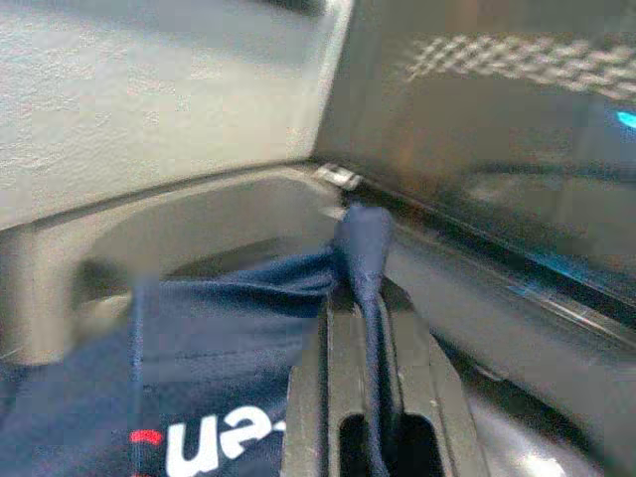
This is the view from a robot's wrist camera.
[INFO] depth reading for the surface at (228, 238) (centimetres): 35.5
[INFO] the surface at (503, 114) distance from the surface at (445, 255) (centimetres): 11.7
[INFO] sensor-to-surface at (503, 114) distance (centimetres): 30.7
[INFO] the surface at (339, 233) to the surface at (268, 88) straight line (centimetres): 50.4
